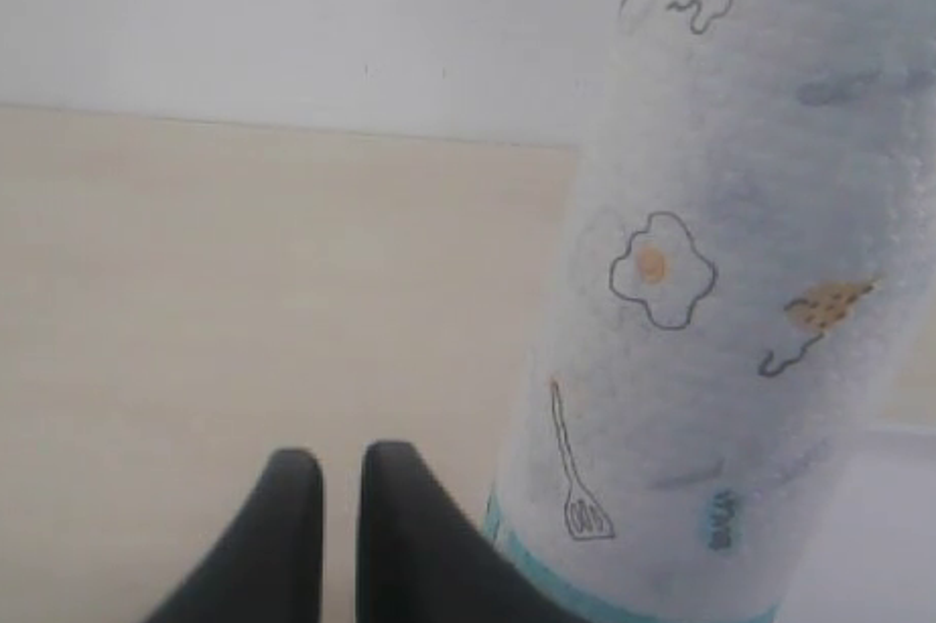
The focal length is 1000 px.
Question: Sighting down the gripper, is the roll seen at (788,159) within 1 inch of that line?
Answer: No

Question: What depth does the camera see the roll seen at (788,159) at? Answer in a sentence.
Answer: The depth of the roll seen at (788,159) is 7.4 inches.

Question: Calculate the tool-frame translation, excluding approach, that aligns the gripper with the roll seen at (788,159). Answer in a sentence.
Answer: To center the roll seen at (788,159) on the tool axis, the gripper moves 3.2 inches to the right and 1.2 inches up.

